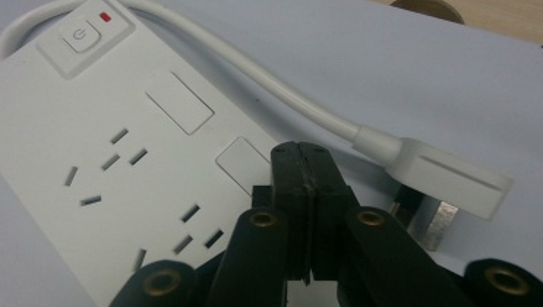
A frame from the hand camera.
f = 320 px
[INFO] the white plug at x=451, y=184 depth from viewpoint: 4 inches
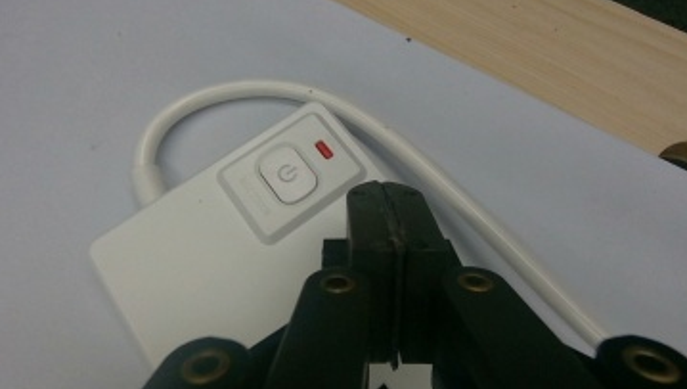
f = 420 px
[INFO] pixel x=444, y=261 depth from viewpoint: 3 inches
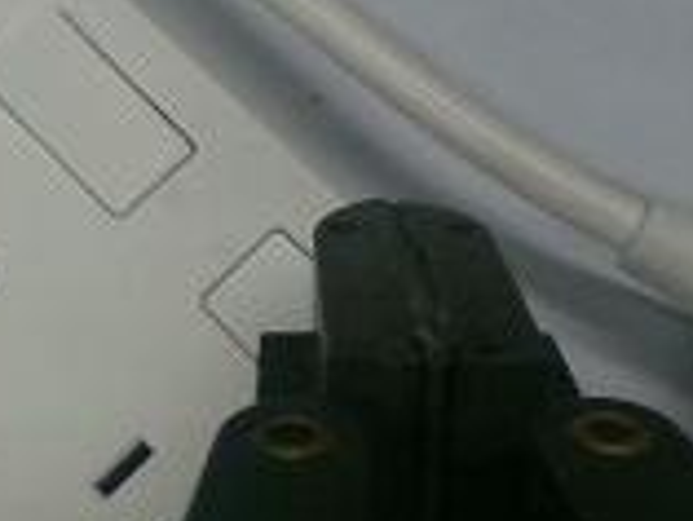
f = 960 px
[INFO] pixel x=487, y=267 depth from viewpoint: 4 inches
